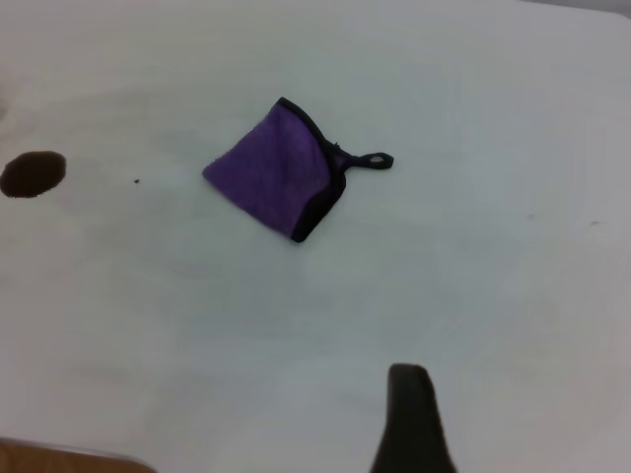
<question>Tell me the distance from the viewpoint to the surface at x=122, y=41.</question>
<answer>26.3 inches</answer>
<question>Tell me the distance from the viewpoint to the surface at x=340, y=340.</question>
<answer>19.5 inches</answer>
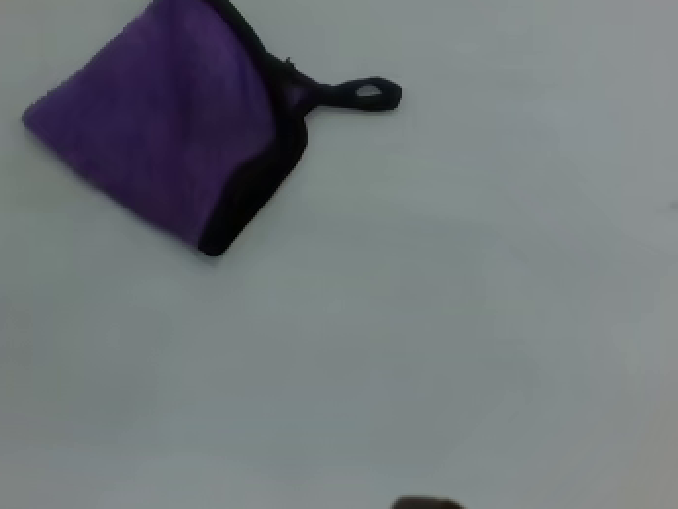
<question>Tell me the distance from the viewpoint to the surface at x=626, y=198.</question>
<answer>22.8 inches</answer>
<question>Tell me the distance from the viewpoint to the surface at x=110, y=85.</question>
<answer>22.6 inches</answer>
